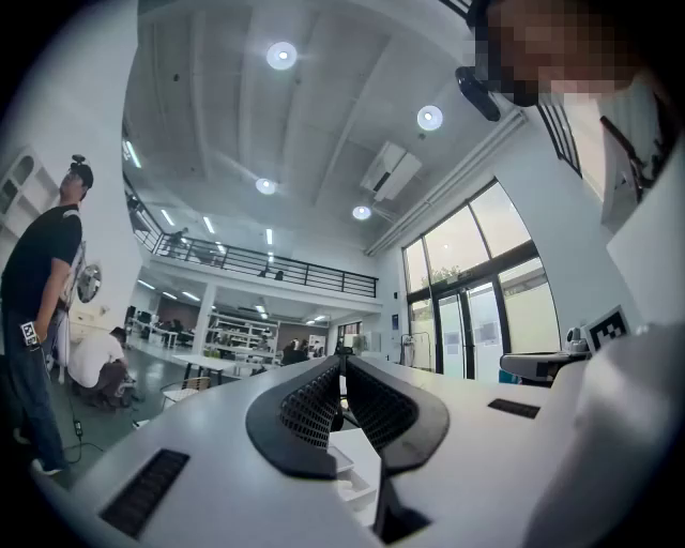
Prompt: Which of the two, the point at column 338, row 297 or the point at column 402, row 319, is further from the camera?
Response: the point at column 338, row 297

Prompt: Which of the two, the point at column 271, row 265 or the point at column 389, row 172, is further from the camera?
Response: the point at column 271, row 265

Prompt: Which of the two, the point at column 363, row 324 or the point at column 405, row 319, is further from the camera?
Response: the point at column 363, row 324

